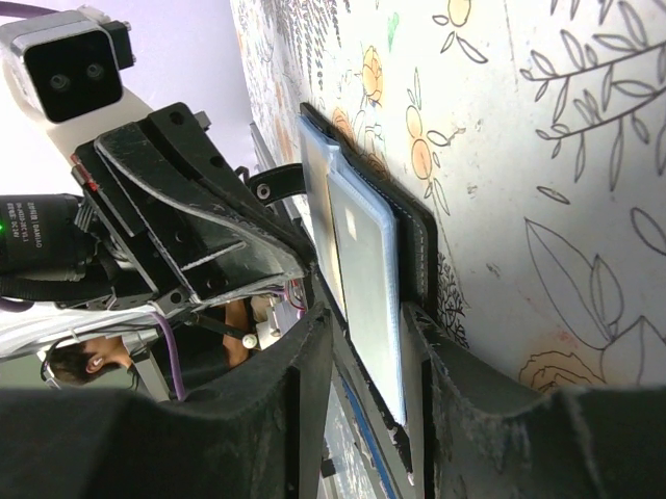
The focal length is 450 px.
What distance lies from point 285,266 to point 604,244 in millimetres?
157

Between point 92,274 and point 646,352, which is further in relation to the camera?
point 92,274

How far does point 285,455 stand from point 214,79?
69.7cm

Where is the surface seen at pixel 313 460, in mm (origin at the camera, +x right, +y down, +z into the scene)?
(-4, 47, 100)

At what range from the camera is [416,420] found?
9.8 centimetres

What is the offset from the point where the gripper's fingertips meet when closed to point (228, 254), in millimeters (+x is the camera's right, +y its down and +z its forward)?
(-64, -18, 87)

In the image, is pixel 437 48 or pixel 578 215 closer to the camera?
pixel 578 215

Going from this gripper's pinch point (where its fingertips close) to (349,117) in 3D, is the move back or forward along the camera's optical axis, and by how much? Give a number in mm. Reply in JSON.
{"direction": "forward", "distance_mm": 30}

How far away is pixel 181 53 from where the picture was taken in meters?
0.655

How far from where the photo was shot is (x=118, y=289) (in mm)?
337

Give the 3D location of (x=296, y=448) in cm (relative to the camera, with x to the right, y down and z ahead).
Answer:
(-0.6, 3.4, 7.7)

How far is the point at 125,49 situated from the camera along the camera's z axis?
0.827 feet

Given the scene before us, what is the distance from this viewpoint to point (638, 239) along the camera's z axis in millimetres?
57

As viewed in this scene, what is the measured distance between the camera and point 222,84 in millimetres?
690

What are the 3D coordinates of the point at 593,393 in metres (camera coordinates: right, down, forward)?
(0.019, 0.011, 0.032)

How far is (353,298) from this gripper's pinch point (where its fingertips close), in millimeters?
52

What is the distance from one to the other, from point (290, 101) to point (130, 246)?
136mm

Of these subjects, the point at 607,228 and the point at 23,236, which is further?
the point at 23,236

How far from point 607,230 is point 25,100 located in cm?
27.9

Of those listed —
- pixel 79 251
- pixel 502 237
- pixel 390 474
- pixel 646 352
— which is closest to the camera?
pixel 646 352

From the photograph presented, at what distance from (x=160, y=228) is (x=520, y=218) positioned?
0.670 ft

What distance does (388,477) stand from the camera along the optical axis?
0.278 metres

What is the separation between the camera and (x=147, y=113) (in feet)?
0.865

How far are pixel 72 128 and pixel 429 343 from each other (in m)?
0.232

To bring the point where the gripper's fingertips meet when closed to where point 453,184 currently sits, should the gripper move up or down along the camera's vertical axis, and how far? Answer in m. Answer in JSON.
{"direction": "up", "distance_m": 0.036}

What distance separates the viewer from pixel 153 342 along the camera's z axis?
2.954 feet

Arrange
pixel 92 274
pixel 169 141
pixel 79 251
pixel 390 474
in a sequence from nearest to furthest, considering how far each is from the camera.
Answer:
pixel 169 141
pixel 390 474
pixel 79 251
pixel 92 274
